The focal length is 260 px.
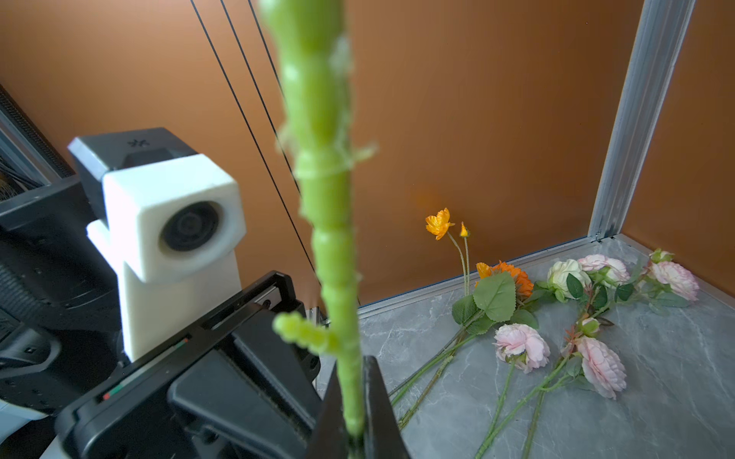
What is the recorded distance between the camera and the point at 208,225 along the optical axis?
9.2 cm

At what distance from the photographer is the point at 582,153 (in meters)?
0.54

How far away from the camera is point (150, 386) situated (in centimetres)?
9.5

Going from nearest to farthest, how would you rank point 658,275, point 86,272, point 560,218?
point 86,272 < point 658,275 < point 560,218

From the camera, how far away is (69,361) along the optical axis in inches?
6.16

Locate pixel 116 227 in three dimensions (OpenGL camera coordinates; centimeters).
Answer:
(-7.2, -0.2, -7.7)

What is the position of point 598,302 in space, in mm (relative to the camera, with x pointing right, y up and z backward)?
(427, -135, -458)

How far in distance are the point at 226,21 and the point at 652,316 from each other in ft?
2.65

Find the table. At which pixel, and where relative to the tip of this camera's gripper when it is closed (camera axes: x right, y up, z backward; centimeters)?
(656, 397), offset (41.2, -17.7, -26.1)

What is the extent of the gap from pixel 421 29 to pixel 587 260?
19.47 inches

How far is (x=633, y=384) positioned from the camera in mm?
372

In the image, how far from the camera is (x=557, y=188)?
1.867 feet

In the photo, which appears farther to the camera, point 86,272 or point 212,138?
point 212,138

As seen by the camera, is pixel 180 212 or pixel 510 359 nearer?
pixel 180 212

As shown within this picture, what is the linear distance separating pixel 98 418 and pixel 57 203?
0.10 metres

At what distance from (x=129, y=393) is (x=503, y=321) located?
510 mm

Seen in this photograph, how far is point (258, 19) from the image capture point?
375 millimetres

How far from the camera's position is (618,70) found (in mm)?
466
